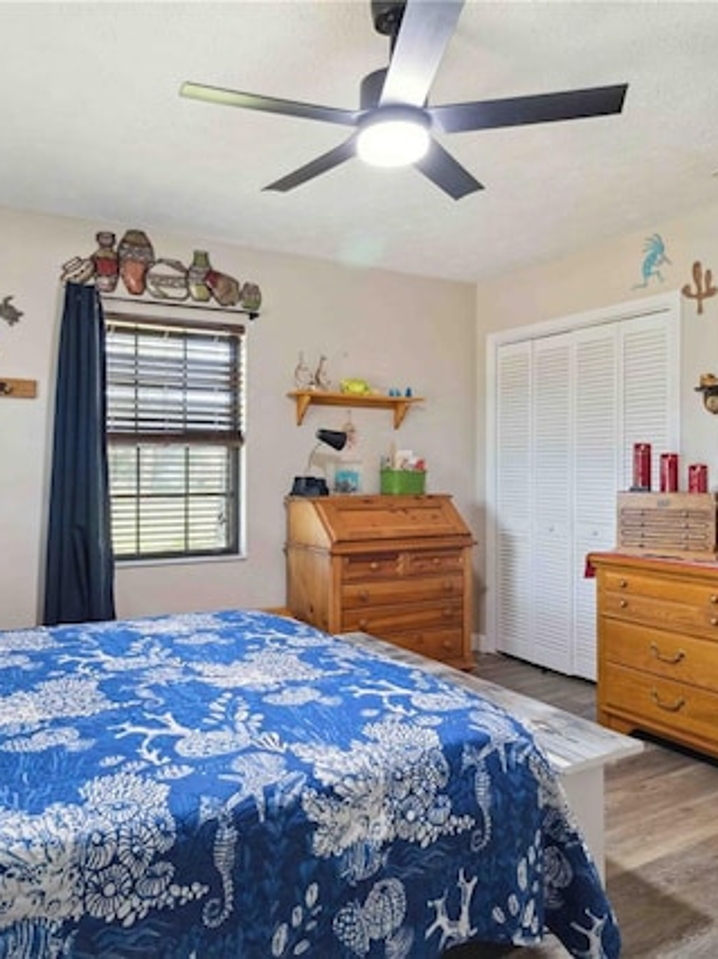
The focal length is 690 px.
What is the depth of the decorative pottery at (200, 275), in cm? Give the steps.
Edges: (200, 250), (200, 302)
Actual size ~ 28.3 cm
Size in pixels = 302 - 250 = 52 px
Depth = focal length * actual size / size in pixels = 690 * 28.3 / 52 = 375.5 cm
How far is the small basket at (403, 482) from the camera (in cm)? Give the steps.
Edges: (380, 481), (426, 482)
Actual size ~ 27.4 cm
Size in pixels = sqrt((426 - 380)**2 + (482 - 481)**2) = 46 px
Depth = focal length * actual size / size in pixels = 690 * 27.4 / 46 = 411.0 cm
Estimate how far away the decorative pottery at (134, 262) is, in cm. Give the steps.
Edges: (136, 229), (136, 296)
Actual size ~ 34.8 cm
Size in pixels = 296 - 229 = 67 px
Depth = focal length * actual size / size in pixels = 690 * 34.8 / 67 = 358.4 cm
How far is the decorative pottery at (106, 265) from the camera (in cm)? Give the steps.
Edges: (101, 231), (110, 292)
Actual size ~ 31.9 cm
Size in pixels = sqrt((110 - 101)**2 + (292 - 231)**2) = 62 px
Depth = focal length * actual size / size in pixels = 690 * 31.9 / 62 = 355.0 cm
